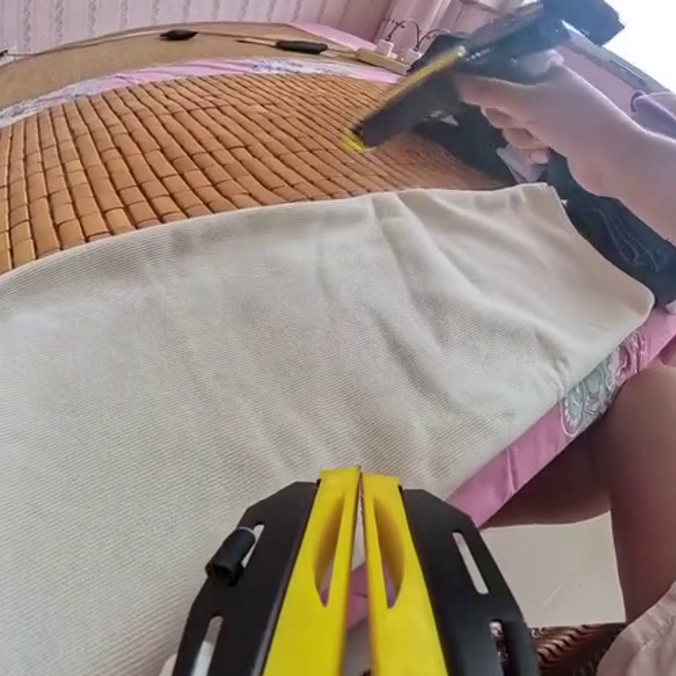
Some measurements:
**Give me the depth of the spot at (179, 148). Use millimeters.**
530 mm

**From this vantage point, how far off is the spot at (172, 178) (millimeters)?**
473 mm

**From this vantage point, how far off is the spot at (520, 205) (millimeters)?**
549 mm

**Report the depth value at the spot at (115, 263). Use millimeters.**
294 mm

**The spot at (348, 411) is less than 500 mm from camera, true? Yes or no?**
yes

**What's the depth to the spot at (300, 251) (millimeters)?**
354 mm

